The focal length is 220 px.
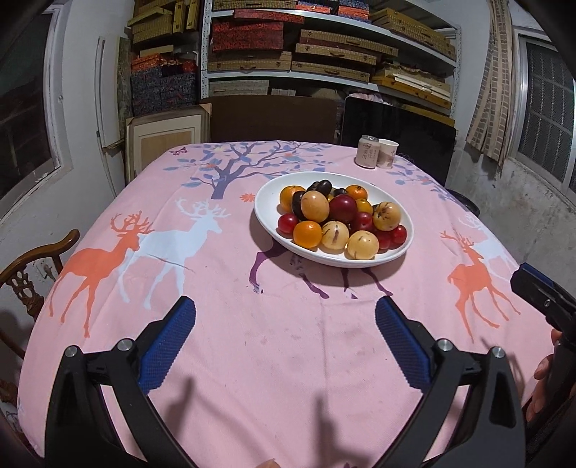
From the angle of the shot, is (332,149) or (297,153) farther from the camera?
(332,149)

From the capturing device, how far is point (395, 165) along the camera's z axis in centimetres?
65.3

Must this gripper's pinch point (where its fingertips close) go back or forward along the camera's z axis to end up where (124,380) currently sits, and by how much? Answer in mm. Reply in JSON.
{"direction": "back", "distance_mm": 86}

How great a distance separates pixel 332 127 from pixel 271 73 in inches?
21.57

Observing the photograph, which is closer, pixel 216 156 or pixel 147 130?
pixel 216 156

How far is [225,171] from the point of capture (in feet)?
1.632

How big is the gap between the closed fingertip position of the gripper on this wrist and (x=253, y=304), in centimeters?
11.2

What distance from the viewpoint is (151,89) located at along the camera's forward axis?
1122 mm

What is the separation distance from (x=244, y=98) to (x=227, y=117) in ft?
0.557

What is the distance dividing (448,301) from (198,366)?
310 mm

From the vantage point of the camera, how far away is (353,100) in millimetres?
1167

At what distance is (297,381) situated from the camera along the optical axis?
0.542 ft

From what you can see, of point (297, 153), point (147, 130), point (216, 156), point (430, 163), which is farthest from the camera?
point (430, 163)

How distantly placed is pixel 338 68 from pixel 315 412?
5.295 feet

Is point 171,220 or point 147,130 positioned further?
point 147,130

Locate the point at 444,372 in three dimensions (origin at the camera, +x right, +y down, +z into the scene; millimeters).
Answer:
(51, 43, 47)

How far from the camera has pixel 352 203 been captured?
29.2 cm

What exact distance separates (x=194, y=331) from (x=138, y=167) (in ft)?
5.130

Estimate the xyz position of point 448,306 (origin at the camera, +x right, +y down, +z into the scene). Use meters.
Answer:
(0.218, 0.092, 0.225)

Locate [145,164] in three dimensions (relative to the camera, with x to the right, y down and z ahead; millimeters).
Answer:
(-978, -511, 1270)

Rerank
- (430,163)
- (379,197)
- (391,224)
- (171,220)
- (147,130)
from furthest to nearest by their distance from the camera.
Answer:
(430,163) → (147,130) → (379,197) → (171,220) → (391,224)

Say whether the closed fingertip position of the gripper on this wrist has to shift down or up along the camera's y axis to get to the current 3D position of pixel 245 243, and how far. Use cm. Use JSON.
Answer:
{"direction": "up", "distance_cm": 2.6}

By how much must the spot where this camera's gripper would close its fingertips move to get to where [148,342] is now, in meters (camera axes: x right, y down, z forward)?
(-0.052, 0.006, -0.064)

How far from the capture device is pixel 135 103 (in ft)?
3.790

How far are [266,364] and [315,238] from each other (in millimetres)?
163

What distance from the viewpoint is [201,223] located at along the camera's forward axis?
0.333 meters

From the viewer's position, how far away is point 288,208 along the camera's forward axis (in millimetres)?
345
